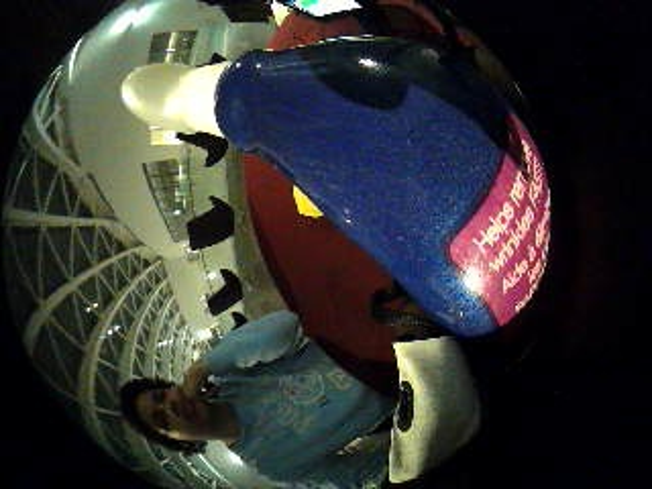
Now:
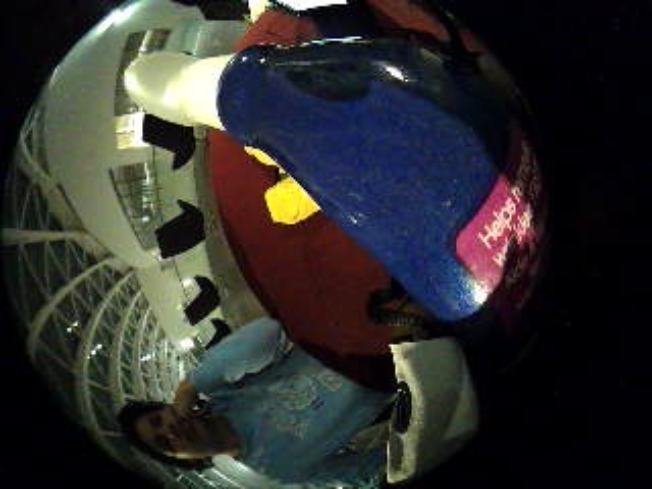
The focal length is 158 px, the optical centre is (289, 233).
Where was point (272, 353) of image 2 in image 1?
[287, 344]
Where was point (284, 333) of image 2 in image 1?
[301, 326]
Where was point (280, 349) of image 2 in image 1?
[295, 342]
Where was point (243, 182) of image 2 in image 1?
[274, 181]
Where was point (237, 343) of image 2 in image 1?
[254, 332]
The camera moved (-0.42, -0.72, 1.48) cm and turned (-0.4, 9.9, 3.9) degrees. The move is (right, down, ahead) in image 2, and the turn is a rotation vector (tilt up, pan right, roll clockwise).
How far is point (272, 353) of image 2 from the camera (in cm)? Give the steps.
Same point in image 1: (287, 344)
Lens distortion: too large to triangulate
Depth ≈ 31.7 cm
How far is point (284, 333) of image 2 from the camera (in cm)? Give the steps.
Same point in image 1: (301, 326)
Lens distortion: too large to triangulate
Depth ≈ 36.8 cm
